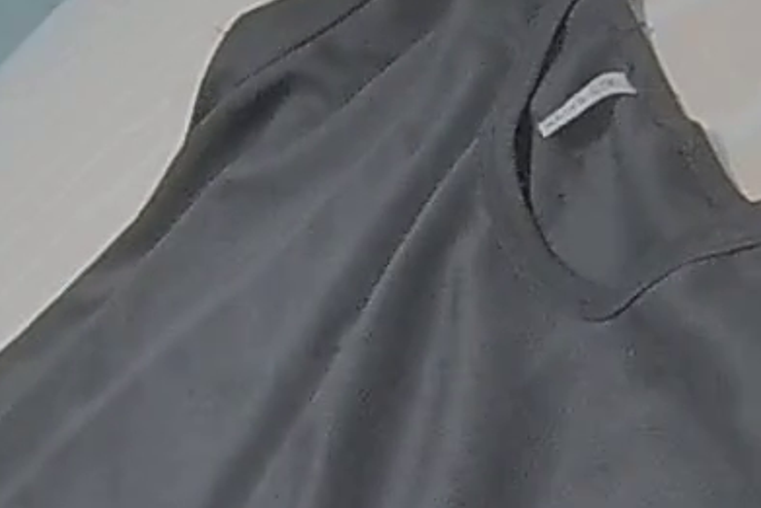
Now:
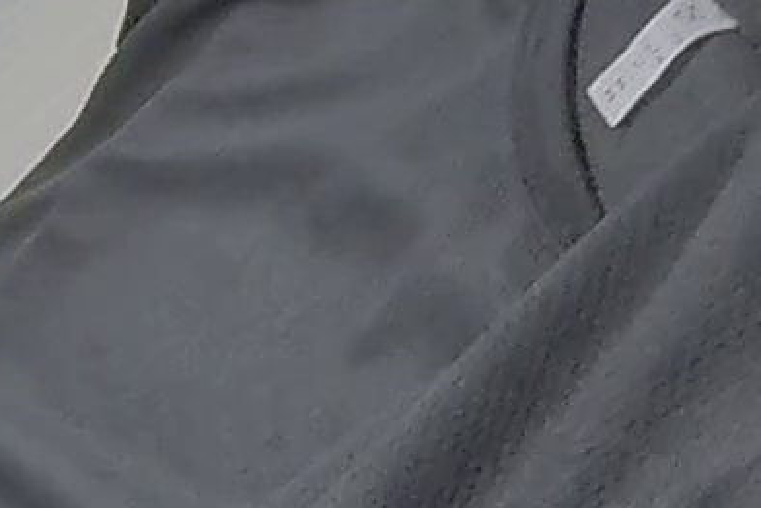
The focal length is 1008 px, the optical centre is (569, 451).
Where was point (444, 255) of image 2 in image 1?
[471, 328]
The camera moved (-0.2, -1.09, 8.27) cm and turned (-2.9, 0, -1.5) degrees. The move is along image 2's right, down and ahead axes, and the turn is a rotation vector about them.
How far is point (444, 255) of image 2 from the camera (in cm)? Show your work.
In image 1: (471, 328)
Lens distortion: small
Without the rotation = (471, 328) rotated by (2.9, 0, 1.5) degrees = (474, 273)
Disparity in x = 474 - 444 = 30 px
Pixels from centre = 474 - 569 = -95 px
Depth = (focal length * move right - pixels from centre * move ahead) / disparity = (1008 * (-0.2) - (-95) * 8.27) / 30 = (-201.6 - (-785.65)) / 30 = 584.05 / 30 = 19.5 cm
